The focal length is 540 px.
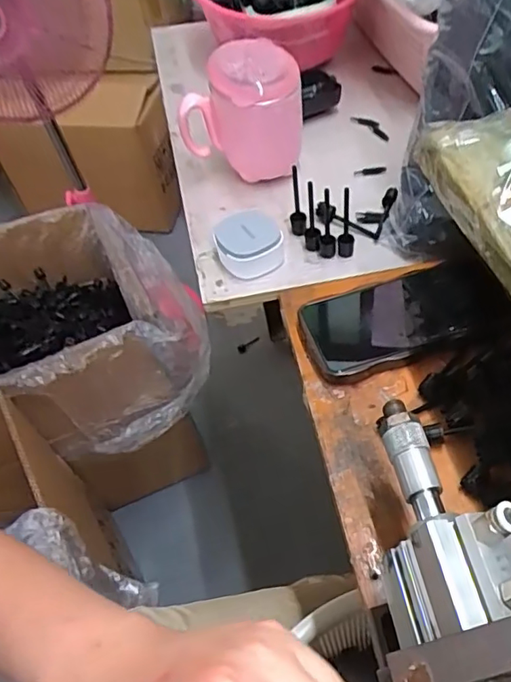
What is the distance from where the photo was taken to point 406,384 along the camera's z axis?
0.40 meters

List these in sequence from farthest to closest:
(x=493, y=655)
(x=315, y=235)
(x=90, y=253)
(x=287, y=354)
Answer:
(x=287, y=354), (x=90, y=253), (x=315, y=235), (x=493, y=655)

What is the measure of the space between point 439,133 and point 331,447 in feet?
0.69

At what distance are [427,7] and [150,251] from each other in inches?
26.04

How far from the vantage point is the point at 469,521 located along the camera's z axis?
9.08 inches

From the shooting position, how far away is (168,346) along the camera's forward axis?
0.88 m

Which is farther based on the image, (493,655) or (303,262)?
(303,262)

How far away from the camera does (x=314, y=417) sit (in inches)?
15.47

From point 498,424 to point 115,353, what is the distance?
2.024 ft

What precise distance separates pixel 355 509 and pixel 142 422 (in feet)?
1.98

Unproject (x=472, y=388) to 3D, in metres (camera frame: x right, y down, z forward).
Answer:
(0.159, 0.036, 0.378)

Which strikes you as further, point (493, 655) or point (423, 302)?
point (423, 302)

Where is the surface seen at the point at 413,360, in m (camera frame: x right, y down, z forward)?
(0.121, 0.018, 0.405)

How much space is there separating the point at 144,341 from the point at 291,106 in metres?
0.45

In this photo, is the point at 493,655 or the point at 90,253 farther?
the point at 90,253

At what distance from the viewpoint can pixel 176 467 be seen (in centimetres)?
106.7

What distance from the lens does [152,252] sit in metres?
1.11

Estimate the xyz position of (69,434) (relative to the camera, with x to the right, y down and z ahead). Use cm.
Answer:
(-28.7, 15.9, 90.0)

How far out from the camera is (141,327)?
853mm

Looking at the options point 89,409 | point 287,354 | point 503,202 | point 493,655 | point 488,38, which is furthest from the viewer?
point 287,354

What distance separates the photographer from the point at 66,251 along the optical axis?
3.563 ft

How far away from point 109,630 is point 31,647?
0.111 ft

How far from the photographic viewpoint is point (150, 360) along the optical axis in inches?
34.89
